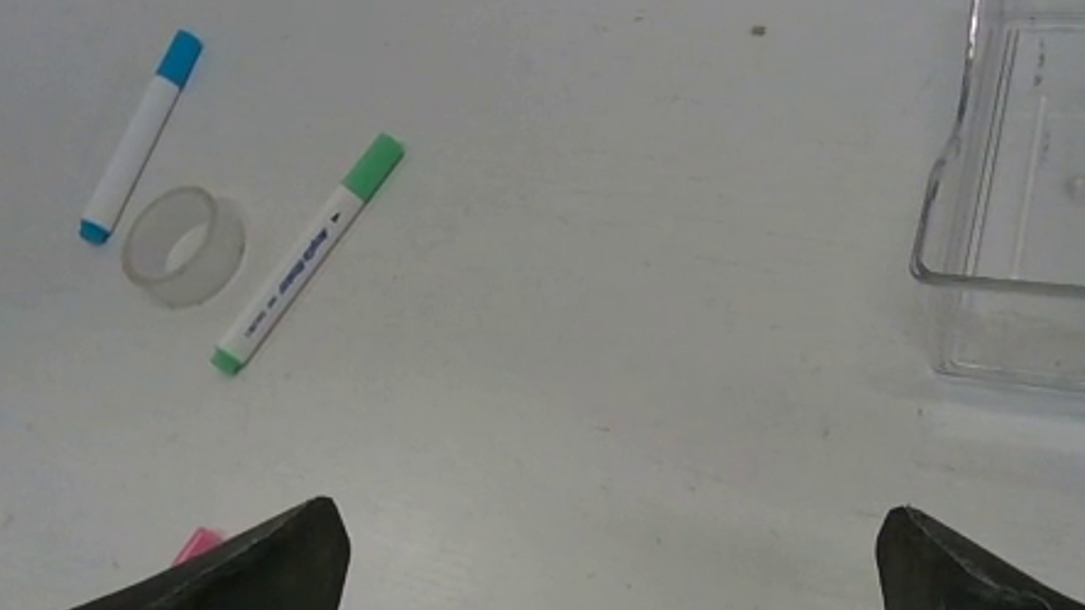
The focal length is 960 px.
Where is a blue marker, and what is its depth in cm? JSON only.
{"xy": [123, 170], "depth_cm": 46.0}
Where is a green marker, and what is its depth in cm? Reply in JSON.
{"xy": [385, 153], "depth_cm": 41.6}
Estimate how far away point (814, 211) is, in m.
0.351
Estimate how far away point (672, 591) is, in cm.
31.0
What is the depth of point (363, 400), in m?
0.375
